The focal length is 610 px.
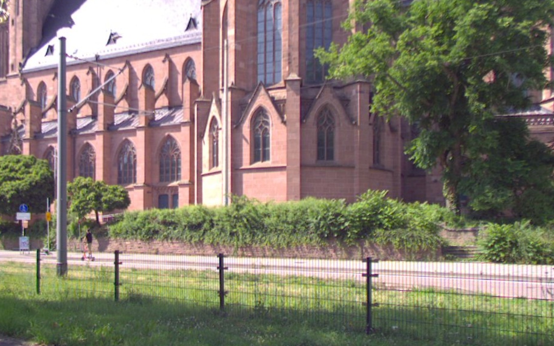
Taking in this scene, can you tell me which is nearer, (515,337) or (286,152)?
(515,337)

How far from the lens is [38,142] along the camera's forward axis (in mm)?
64196

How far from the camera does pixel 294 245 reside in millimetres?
34303

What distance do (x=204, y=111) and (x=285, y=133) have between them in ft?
28.3

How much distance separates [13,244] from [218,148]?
19.6 m

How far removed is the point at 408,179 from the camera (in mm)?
50395

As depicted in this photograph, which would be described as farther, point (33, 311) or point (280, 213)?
point (280, 213)

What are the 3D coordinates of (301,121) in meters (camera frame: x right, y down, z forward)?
(1.52, -3.37, 42.68)

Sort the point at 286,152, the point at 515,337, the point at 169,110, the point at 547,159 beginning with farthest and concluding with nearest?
the point at 169,110, the point at 286,152, the point at 547,159, the point at 515,337

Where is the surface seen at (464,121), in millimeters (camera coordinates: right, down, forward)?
(10023, -2642, 35647)

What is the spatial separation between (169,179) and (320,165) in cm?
2045

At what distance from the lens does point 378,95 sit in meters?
39.7

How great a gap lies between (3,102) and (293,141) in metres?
48.1

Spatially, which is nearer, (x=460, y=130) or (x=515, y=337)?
(x=515, y=337)

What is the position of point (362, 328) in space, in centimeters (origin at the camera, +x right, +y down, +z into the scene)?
(119, 215, 876)

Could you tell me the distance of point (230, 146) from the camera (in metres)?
43.7

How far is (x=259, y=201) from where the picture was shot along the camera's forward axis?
43.0 meters

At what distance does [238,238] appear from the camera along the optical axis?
36.3 m

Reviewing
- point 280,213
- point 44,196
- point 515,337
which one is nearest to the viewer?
point 515,337

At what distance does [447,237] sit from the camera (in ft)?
118

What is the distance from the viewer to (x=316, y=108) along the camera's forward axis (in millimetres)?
43133

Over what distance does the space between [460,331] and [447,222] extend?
2877 cm

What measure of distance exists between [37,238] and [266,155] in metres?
19.9
